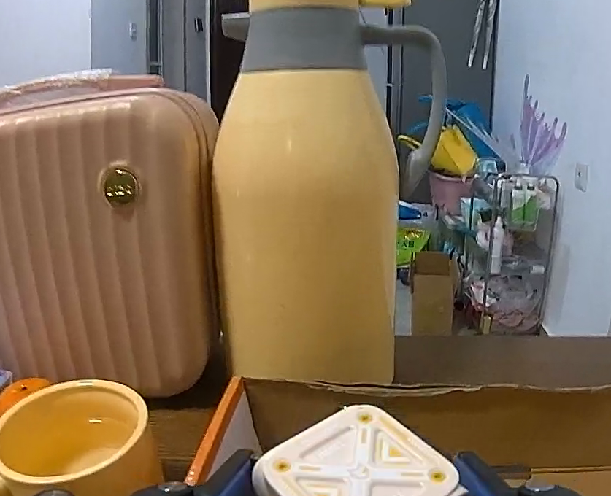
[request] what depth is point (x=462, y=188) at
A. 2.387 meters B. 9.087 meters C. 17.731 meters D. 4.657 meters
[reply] A
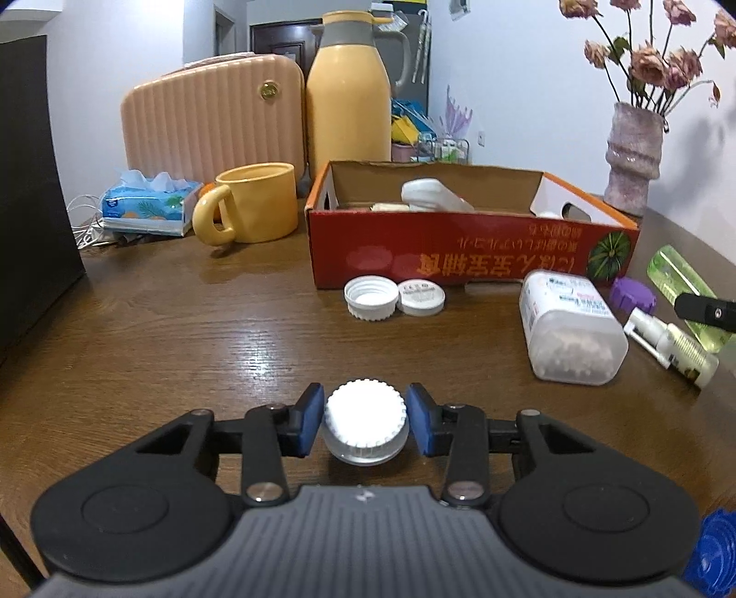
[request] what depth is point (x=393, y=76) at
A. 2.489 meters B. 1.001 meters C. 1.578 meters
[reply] A
